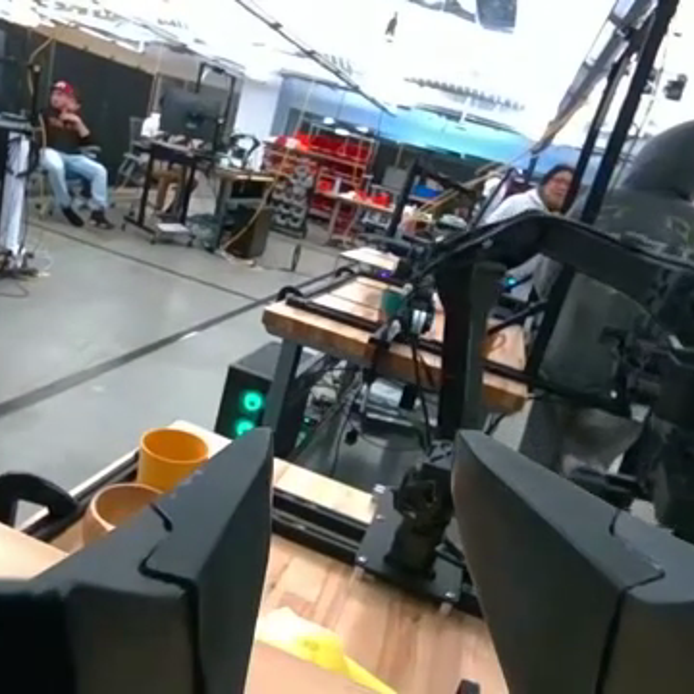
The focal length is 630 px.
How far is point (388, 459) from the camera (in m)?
2.811
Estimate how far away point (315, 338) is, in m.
1.910
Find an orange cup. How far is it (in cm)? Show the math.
Location: (122, 500)
Endpoints: (81, 527), (142, 486)
Size in pixels = √((142 - 81)² + (527 - 486)²) = 73 px
True size ≈ 7.5 cm
Depth = focal length · true size / size in pixels = 630 · 7.5 / 73 = 64.7 cm
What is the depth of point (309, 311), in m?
2.030
